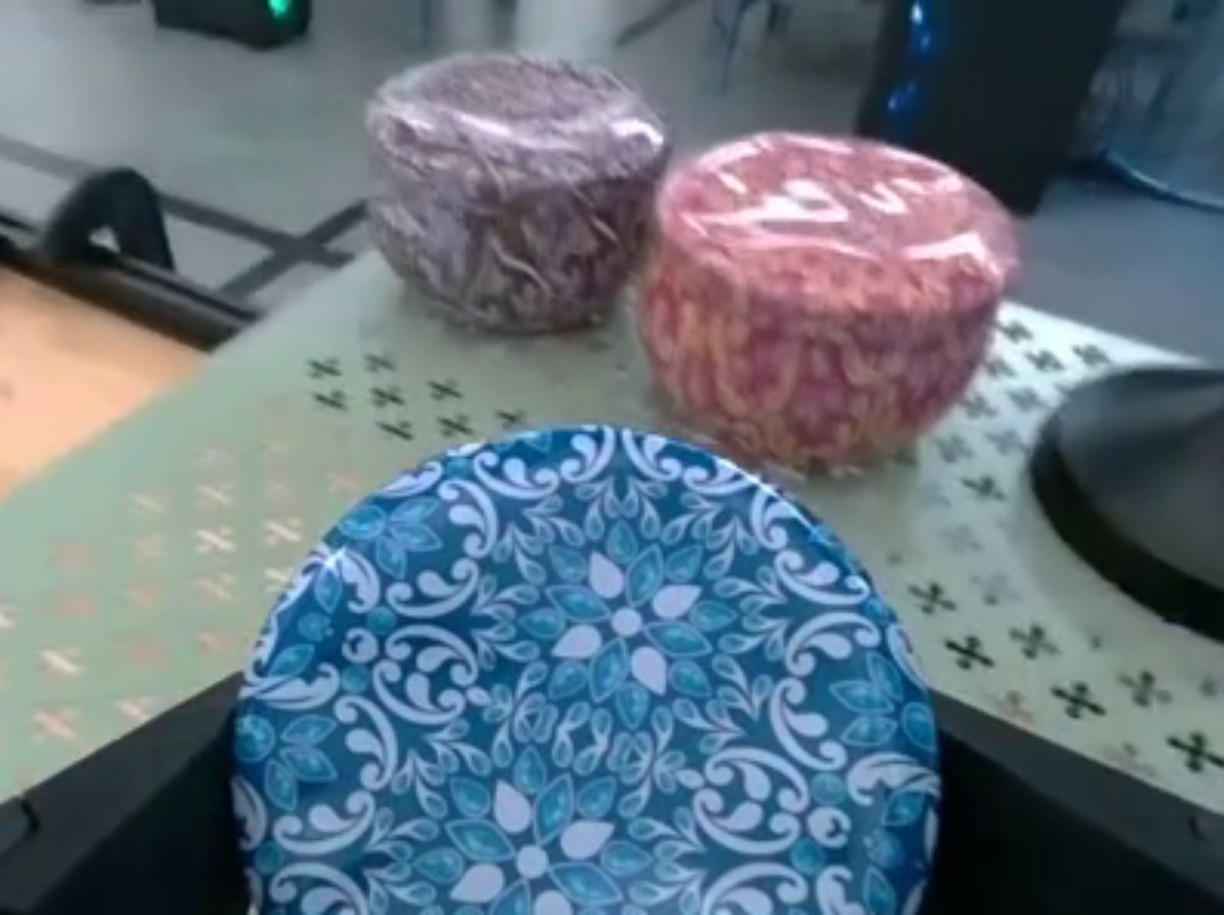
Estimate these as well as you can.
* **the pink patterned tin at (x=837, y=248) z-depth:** 16.8 cm
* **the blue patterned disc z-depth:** 8.7 cm
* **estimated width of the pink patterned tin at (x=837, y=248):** 5.8 cm
